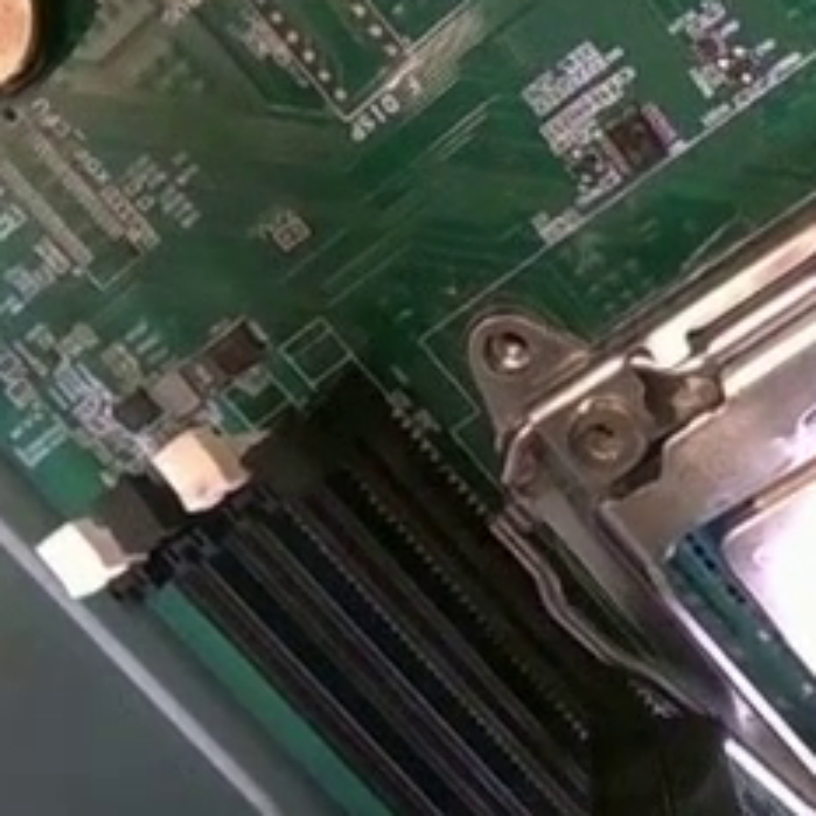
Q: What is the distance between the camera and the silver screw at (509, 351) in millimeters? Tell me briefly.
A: The depth is 153 mm.
